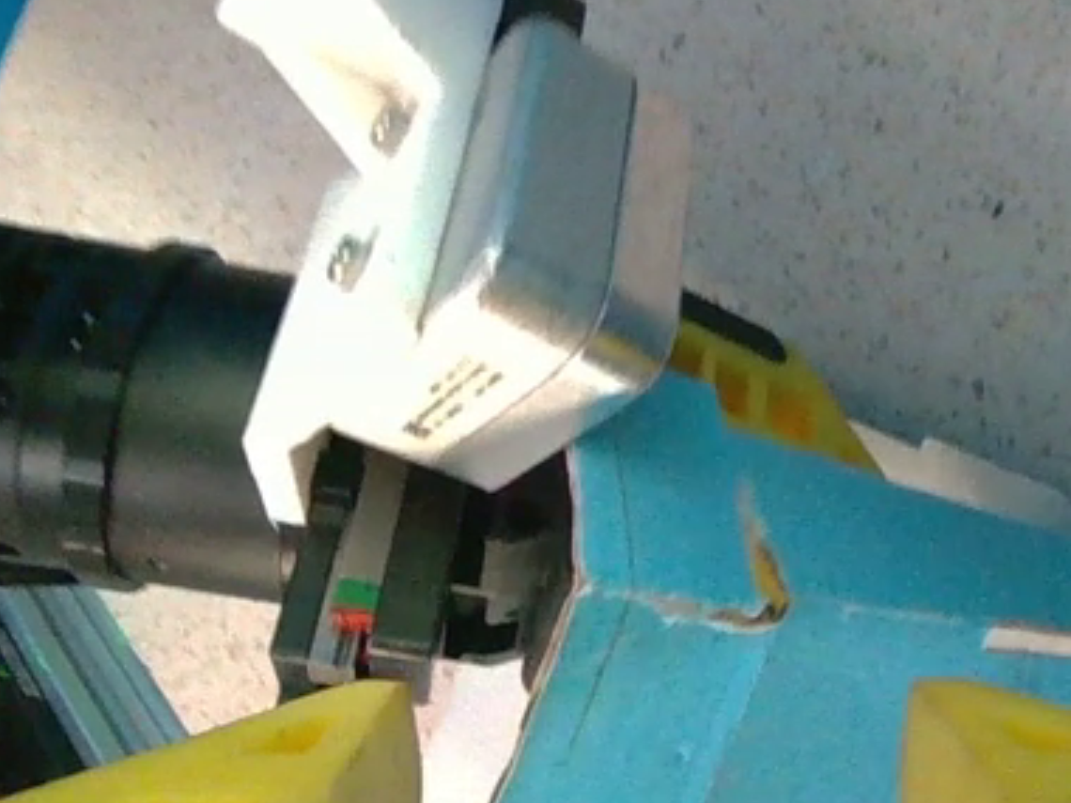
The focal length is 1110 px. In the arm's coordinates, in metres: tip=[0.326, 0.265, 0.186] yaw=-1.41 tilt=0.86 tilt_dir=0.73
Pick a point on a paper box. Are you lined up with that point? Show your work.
Paper box: pixel (866, 595)
Spot straight below the gripper: (941, 674)
Offset right in the image ≈ -0.004 m
Offset up in the image ≈ 0.011 m
Image right, in the arm's axes = (cos(yaw), sin(yaw)) = (cos(-1.41), sin(-1.41)) = (0.160, -0.987)
Image up, in the arm's axes = (-sin(yaw), cos(yaw)) = (0.987, 0.160)
Move = offset right × image right + offset up × image up = -0.004 × (0.160, -0.987) + 0.011 × (0.987, 0.160) = (0.010, 0.006) m
Target = tip + move = (0.326, 0.265) + (0.010, 0.006) = (0.336, 0.271) m
Length of the move = √(0.010² + 0.006²) = 0.012 m
Lined up (within 0.02 m)? 0.012 < 0.02, so yes
